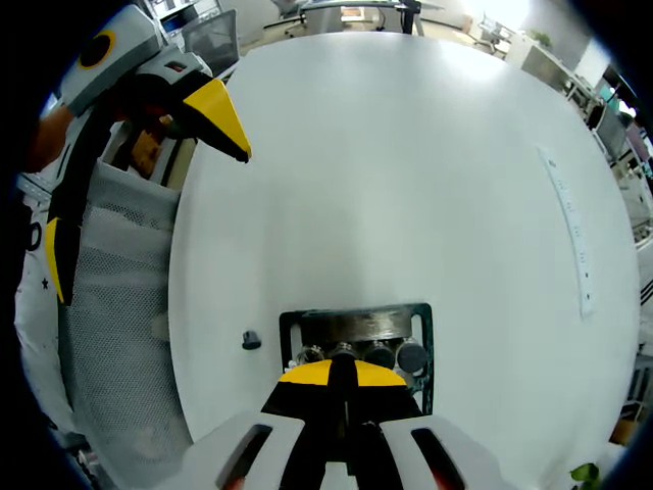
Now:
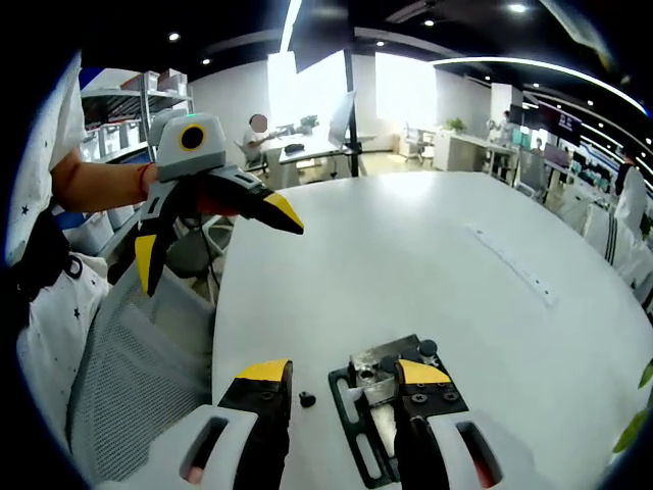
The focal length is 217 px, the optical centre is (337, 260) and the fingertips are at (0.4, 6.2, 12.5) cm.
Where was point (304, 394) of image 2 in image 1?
[249, 335]
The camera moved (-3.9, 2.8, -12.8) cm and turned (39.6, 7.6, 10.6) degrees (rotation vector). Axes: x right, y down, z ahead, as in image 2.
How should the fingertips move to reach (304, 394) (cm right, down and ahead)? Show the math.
In image 1: (249, 335)
Lens distortion: large, but it has little effect on this depth
Corrected for the turn = (249, 335) rotated by (-39.6, -7.6, -10.6) degrees = (162, 697)
Shift in y = 697 - 394 = 303 px
Pixels from centre = 697 - 260 = 437 px
Depth = (focal length * move down - pixels from centre * move ahead) / shift = (217 * 2.8 - 437 * (-12.8)) / 303 = (607.6 - (-5593.6)) / 303 = 6201.2 / 303 = 20.5 cm
Right of the camera ≈ -3.6 cm
Down from the camera ≈ 14.8 cm
From the fingertips = (right, down, depth) - fingertips = (-3.6, 14.8, 20.5) - (0.4, 6.2, 12.5) = (-4.0, 8.6, 8.0) cm
Is that point where the fingertips would close? no
